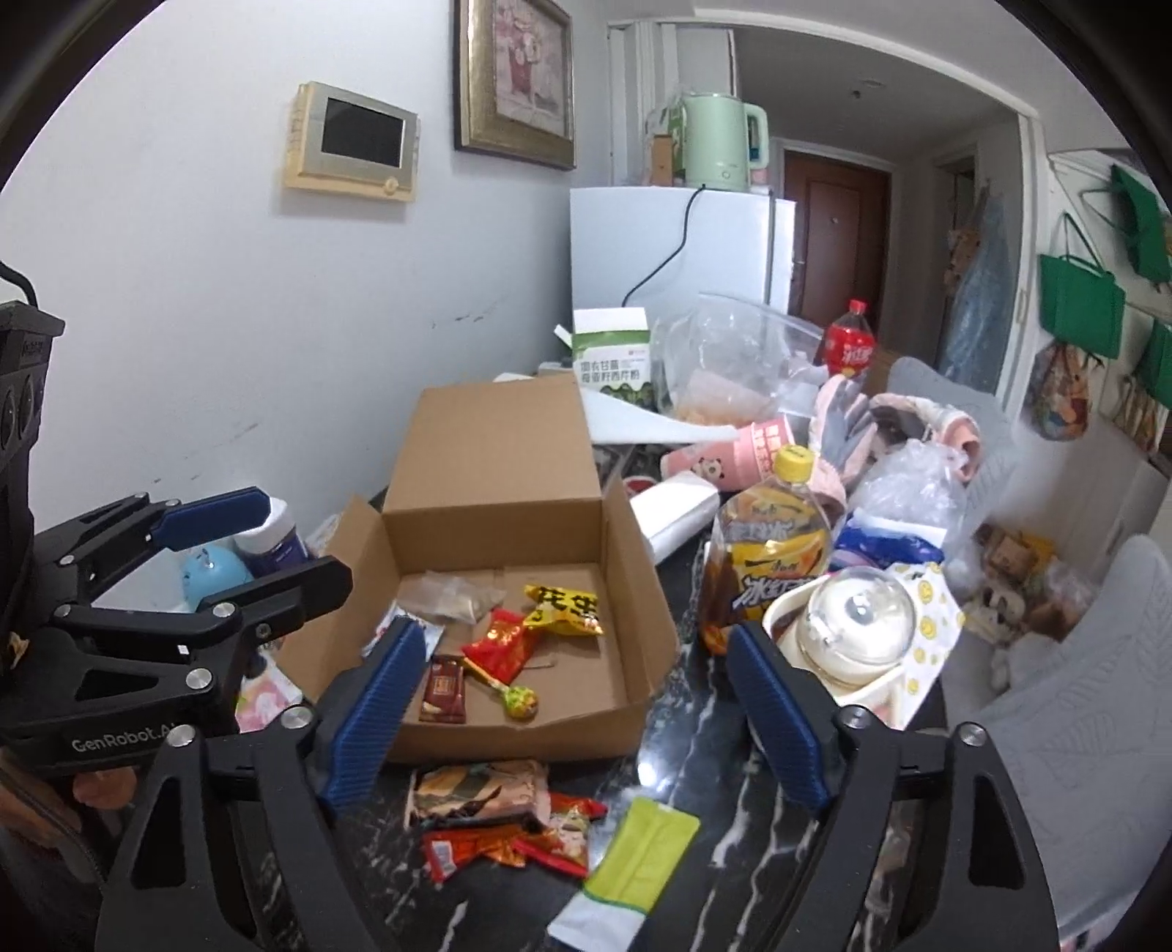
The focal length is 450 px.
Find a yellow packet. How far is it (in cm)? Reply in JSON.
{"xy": [563, 611], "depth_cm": 39.6}
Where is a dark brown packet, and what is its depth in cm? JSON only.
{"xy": [444, 689], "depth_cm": 35.3}
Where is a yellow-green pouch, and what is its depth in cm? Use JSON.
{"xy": [634, 857], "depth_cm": 23.6}
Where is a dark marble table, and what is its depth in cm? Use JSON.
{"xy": [705, 741], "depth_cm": 31.9}
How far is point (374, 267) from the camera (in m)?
0.54
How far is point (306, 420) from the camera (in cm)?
50.1
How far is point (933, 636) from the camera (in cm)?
31.8
